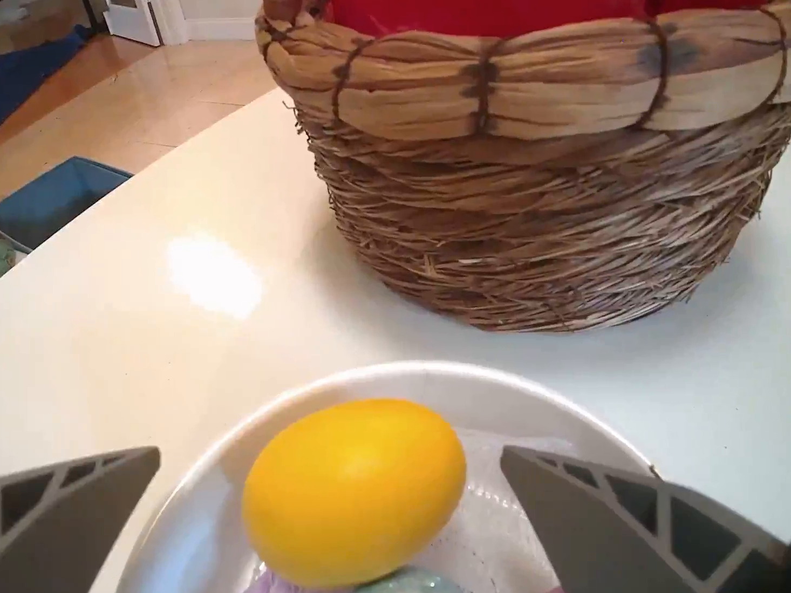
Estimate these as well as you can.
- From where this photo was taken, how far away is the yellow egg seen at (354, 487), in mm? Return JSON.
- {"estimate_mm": 108}
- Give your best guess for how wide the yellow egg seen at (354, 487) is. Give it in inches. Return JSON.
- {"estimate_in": 2.0}
